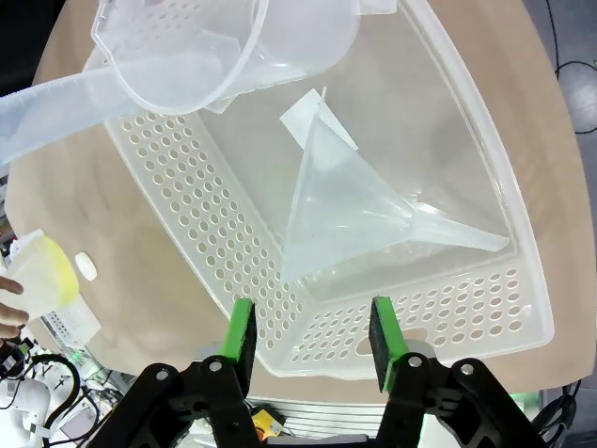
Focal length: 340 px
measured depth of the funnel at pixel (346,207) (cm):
25.0
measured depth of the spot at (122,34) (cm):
14.6
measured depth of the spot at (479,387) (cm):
8.2
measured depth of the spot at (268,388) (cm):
43.1
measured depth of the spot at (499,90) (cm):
16.5
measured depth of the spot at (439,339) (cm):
18.9
